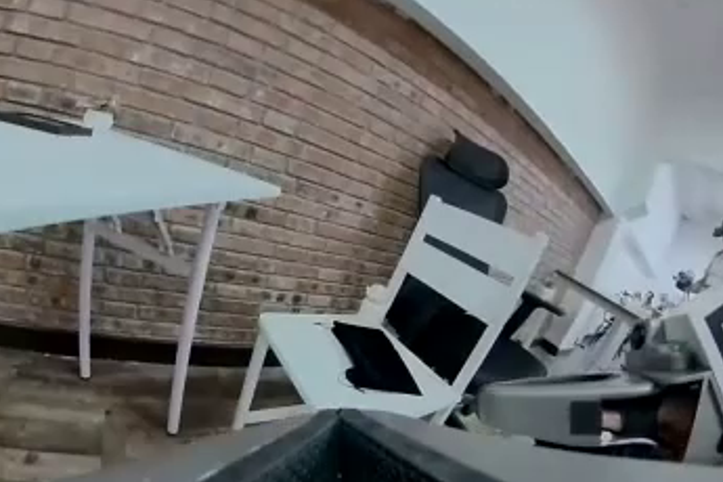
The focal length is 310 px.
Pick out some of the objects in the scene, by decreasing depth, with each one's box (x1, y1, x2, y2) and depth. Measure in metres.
black office chair: [388, 134, 545, 394]; 1.189 m
black flat object: [331, 323, 421, 396]; 0.674 m
white folding chair: [235, 197, 547, 430]; 0.627 m

